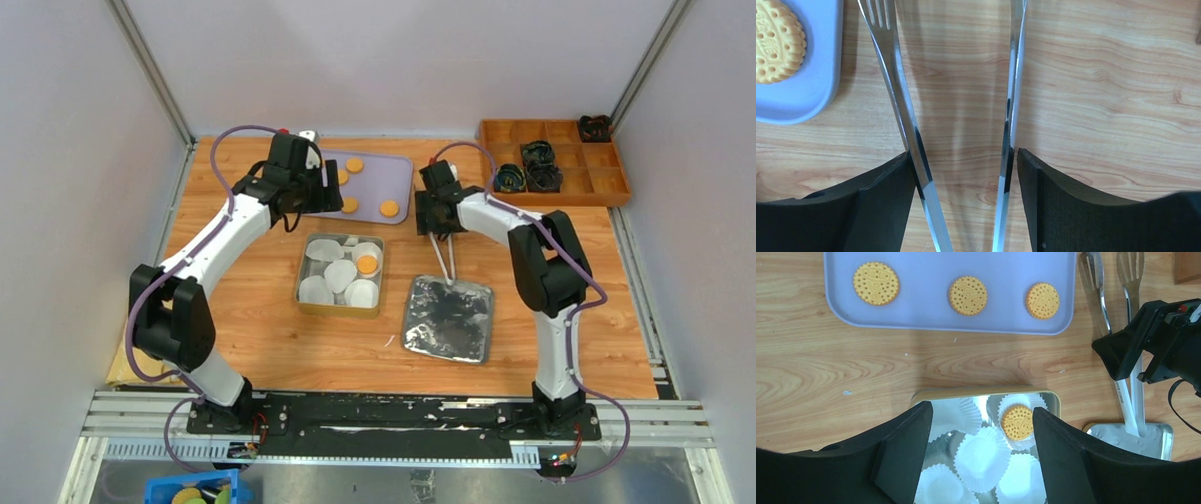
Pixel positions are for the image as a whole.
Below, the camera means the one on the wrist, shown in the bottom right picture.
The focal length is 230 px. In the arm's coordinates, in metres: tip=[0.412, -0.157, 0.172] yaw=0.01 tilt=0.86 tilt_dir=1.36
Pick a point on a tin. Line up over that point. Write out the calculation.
Tin: pixel (1049, 396)
Spot straight below the gripper: (957, 391)
Error right in the image ≈ 0.115 m
Error up in the image ≈ -0.006 m
Image right, in the arm's axes = (cos(yaw), sin(yaw)) = (cos(0.01), sin(0.01)) = (1.000, 0.010)
Image up, in the arm's axes = (-sin(yaw), cos(yaw)) = (-0.010, 1.000)
Move = error right × image right + error up × image up = 0.115 × (1.000, 0.010) + (-0.006) × (-0.010, 1.000) = (0.115, -0.005) m
Goal = tip + move = (0.412, -0.157) + (0.115, -0.005) = (0.527, -0.162) m
Length of the move = √(0.115² + (-0.005)²) = 0.115 m
Already lined up (within 0.02 m)? 0.115 ≥ 0.02, so no
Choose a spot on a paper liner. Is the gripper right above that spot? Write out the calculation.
Paper liner: pixel (982, 457)
Spot straight below the gripper: (957, 391)
Error right in the image ≈ 0.036 m
Error up in the image ≈ -0.087 m
Image right, in the arm's axes = (cos(yaw), sin(yaw)) = (cos(0.01), sin(0.01)) = (1.000, 0.010)
Image up, in the arm's axes = (-sin(yaw), cos(yaw)) = (-0.010, 1.000)
Move = error right × image right + error up × image up = 0.036 × (1.000, 0.010) + (-0.087) × (-0.010, 1.000) = (0.037, -0.087) m
Goal = tip + move = (0.412, -0.157) + (0.037, -0.087) = (0.449, -0.244) m
Length of the move = √(0.037² + (-0.087)²) = 0.095 m
Lined up (within 0.02 m)? 0.095 ≥ 0.02, so no
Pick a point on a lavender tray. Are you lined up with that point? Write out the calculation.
Lavender tray: pixel (955, 325)
Spot straight below the gripper: (957, 391)
Error right in the image ≈ -0.001 m
Error up in the image ≈ 0.081 m
Image right, in the arm's axes = (cos(yaw), sin(yaw)) = (cos(0.01), sin(0.01)) = (1.000, 0.010)
Image up, in the arm's axes = (-sin(yaw), cos(yaw)) = (-0.010, 1.000)
Move = error right × image right + error up × image up = -0.001 × (1.000, 0.010) + 0.081 × (-0.010, 1.000) = (-0.002, 0.081) m
Goal = tip + move = (0.412, -0.157) + (-0.002, 0.081) = (0.410, -0.076) m
Length of the move = √((-0.002)² + 0.081²) = 0.081 m
Lined up (within 0.02 m)? 0.081 ≥ 0.02, so no
